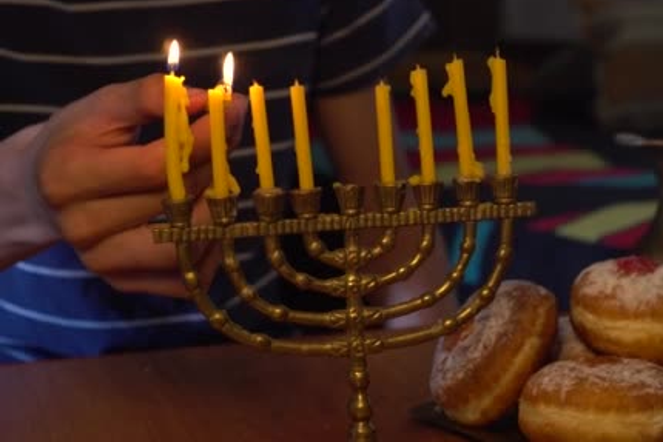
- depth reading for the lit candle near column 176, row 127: 46.5 inches
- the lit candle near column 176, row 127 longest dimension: 3.6 inches
